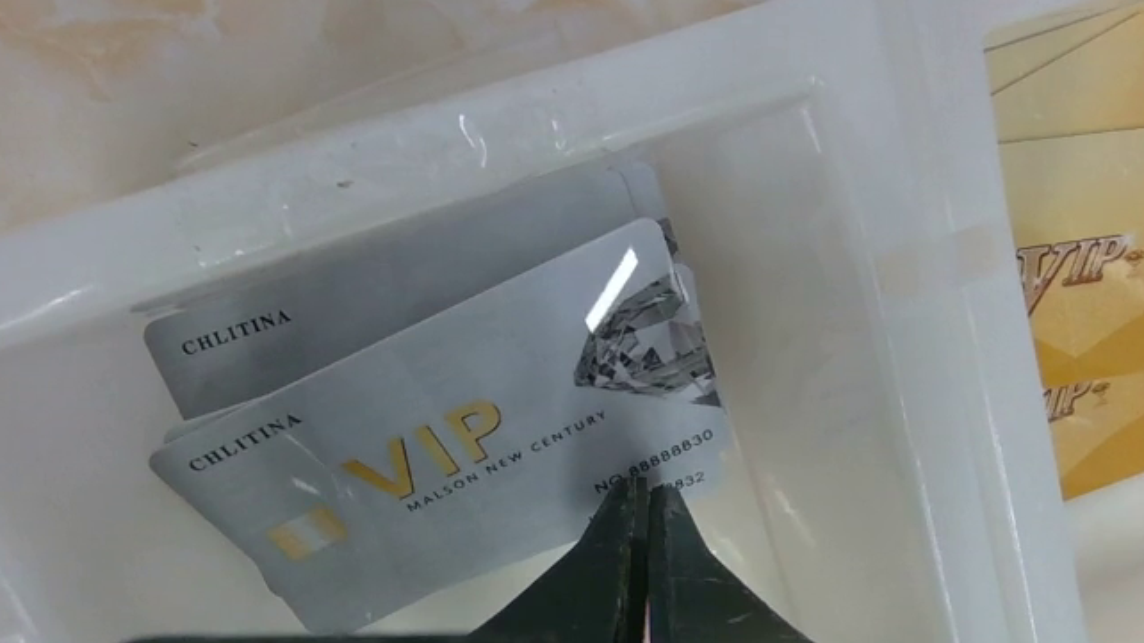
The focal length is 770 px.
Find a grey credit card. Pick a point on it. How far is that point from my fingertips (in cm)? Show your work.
Where the fingertips would meet: at (645, 506), depth ≈ 14.9 cm
Grey credit card: at (424, 463), depth ≈ 13.3 cm
Forward = object depth - fingertip depth = 13.3 - 14.9 = -1.6 cm
Right of the fingertips ≈ -3.8 cm
Down from the fingertips ≈ -0.9 cm
Total distance = √(forward² + right² + down²) = √((-1.6)² + (-3.8)² + (-0.9)²) = 4.2 cm
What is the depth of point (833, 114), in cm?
8.9
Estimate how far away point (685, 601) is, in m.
0.088
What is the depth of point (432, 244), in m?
0.132
